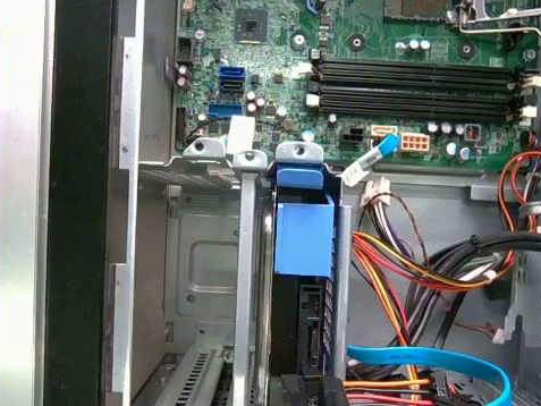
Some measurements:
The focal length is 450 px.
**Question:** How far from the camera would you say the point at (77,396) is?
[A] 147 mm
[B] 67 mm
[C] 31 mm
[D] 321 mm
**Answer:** [A] 147 mm

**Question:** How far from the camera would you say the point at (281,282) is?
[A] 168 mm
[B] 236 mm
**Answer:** [A] 168 mm

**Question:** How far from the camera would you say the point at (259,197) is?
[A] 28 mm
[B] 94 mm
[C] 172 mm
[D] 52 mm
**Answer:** [C] 172 mm

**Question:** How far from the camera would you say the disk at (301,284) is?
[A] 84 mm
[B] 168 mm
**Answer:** [B] 168 mm

